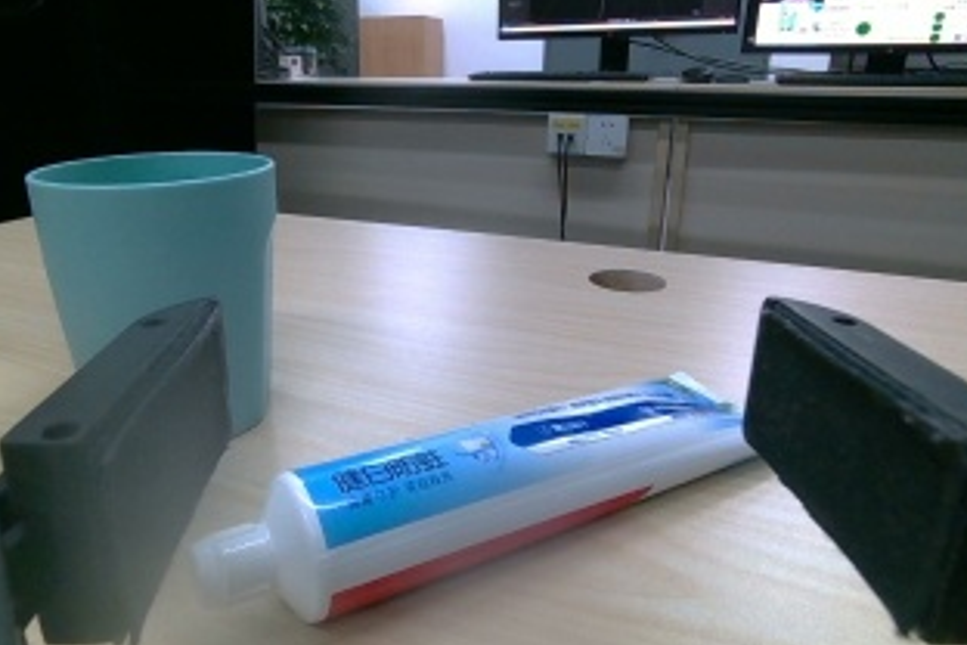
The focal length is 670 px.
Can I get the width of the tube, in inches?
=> About 1.4 inches, judging by the image.
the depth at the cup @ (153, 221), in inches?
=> About 8.3 inches from the camera.
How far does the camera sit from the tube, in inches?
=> Looks like 6.6 inches.
